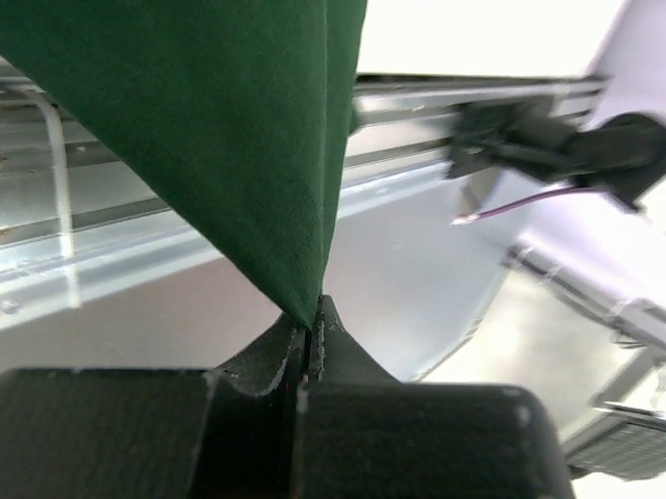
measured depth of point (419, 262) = 0.463 m
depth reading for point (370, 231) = 0.344 m
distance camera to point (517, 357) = 0.909 m
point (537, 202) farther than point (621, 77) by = 0.127 m
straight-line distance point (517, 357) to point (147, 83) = 0.960 m
